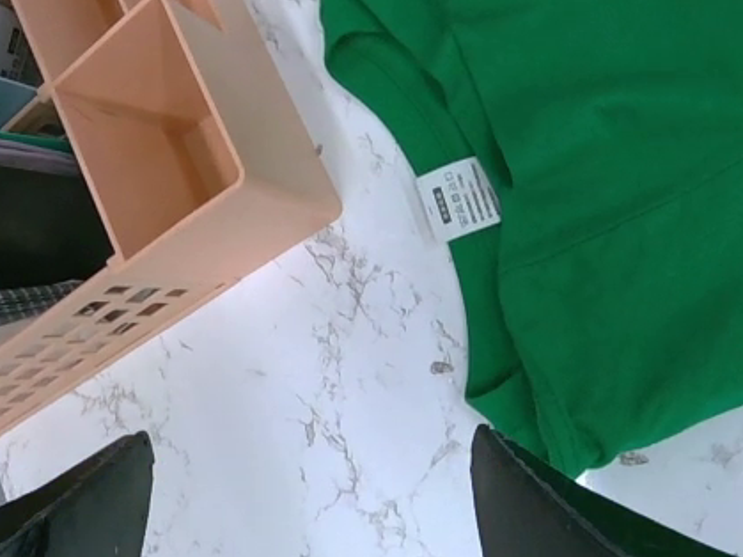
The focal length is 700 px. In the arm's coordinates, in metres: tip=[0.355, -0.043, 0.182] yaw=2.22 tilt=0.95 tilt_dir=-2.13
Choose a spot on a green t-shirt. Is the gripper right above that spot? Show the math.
Green t-shirt: at (658, 96)
Going straight down, the gripper lands at: (484, 400)
Gap right in the image ≈ 0.067 m
Gap up in the image ≈ 0.113 m
Image right, in the arm's axes = (cos(yaw), sin(yaw)) = (cos(2.22), sin(2.22)) = (-0.605, 0.797)
Image up, in the arm's axes = (-sin(yaw), cos(yaw)) = (-0.797, -0.605)
Move = gap right × image right + gap up × image up = 0.067 × (-0.605, 0.797) + 0.113 × (-0.797, -0.605) = (-0.131, -0.015) m
New position = tip + move = (0.355, -0.043) + (-0.131, -0.015) = (0.224, -0.058) m
Distance to move = √((-0.131)² + (-0.015)²) = 0.132 m
Lined up (within 0.02 m)? 0.132 ≥ 0.02, so no
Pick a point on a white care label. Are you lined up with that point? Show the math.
White care label: at (458, 197)
Going straight down, the gripper lands at: (484, 400)
Gap right in the image ≈ -0.011 m
Gap up in the image ≈ 0.086 m
Image right, in the arm's axes = (cos(yaw), sin(yaw)) = (cos(2.22), sin(2.22)) = (-0.605, 0.797)
Image up, in the arm's axes = (-sin(yaw), cos(yaw)) = (-0.797, -0.605)
Move = gap right × image right + gap up × image up = -0.011 × (-0.605, 0.797) + 0.086 × (-0.797, -0.605) = (-0.062, -0.061) m
New position = tip + move = (0.355, -0.043) + (-0.062, -0.061) = (0.293, -0.104) m
Distance to move = √((-0.062)² + (-0.061)²) = 0.087 m
Lined up (within 0.02 m)? 0.087 ≥ 0.02, so no
